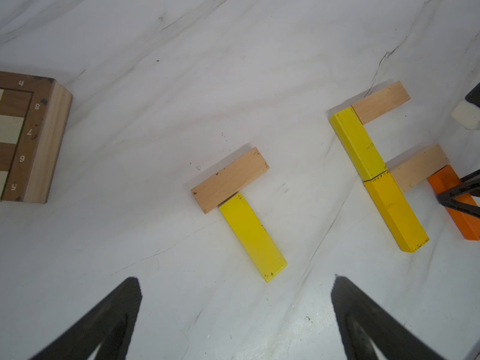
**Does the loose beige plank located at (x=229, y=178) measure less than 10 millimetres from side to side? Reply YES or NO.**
NO

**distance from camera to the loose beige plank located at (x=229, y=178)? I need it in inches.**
The loose beige plank located at (x=229, y=178) sits about 9 inches away.

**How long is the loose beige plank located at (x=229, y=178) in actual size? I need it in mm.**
It measures roughly 88 millimetres.

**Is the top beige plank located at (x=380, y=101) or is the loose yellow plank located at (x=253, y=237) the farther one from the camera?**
The top beige plank is deeper.

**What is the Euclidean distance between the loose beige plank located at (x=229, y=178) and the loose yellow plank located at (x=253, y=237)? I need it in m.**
It's about 0.06 metres.

